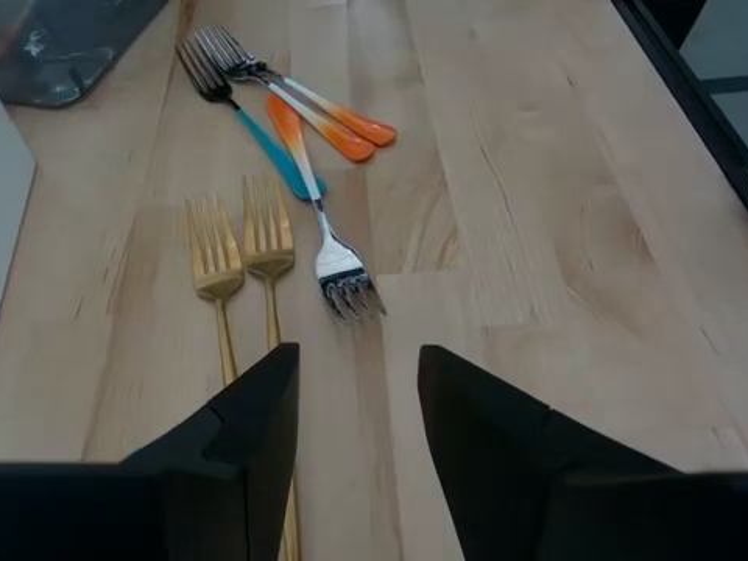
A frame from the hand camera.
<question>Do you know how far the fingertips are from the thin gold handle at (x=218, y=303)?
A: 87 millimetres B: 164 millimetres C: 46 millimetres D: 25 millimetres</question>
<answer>B</answer>
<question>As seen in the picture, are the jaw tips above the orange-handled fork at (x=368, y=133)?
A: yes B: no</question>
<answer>B</answer>
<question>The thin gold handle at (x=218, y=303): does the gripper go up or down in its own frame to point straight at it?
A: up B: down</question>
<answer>B</answer>
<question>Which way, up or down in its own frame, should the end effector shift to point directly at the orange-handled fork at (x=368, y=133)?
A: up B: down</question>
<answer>A</answer>
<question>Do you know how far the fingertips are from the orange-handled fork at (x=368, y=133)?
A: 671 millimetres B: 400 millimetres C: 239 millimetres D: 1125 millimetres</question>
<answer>C</answer>
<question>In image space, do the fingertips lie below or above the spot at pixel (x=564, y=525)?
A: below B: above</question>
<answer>B</answer>
